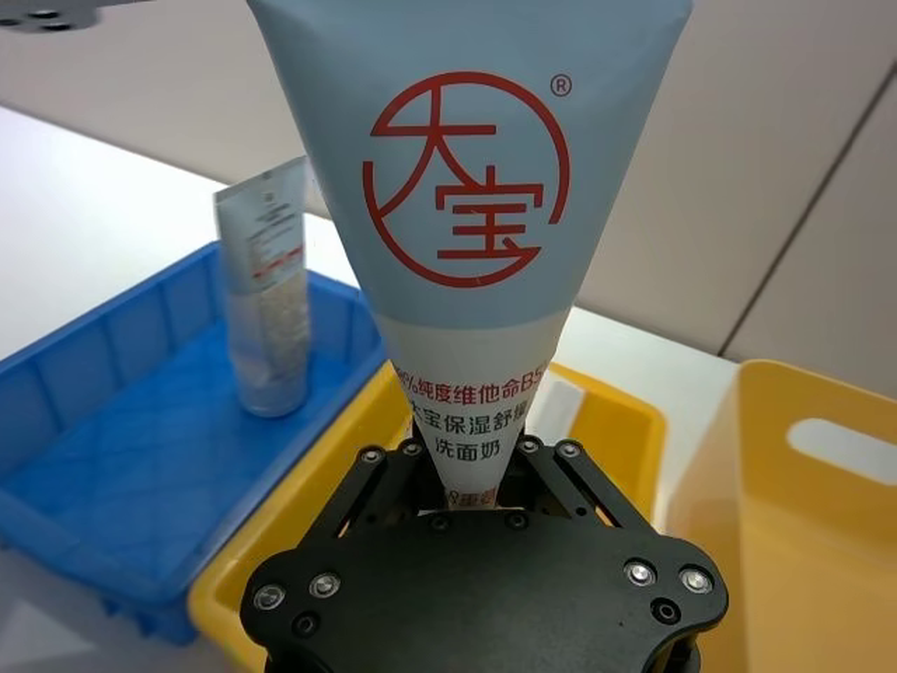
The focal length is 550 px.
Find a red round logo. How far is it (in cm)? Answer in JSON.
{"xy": [487, 255], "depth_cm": 10.0}
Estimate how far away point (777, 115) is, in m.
0.419
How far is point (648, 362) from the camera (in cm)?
51.4
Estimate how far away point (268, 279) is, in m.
0.292
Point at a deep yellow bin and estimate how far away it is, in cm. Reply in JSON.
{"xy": [621, 431], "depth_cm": 37.4}
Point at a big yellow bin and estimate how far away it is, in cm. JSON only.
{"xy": [799, 532], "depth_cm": 39.1}
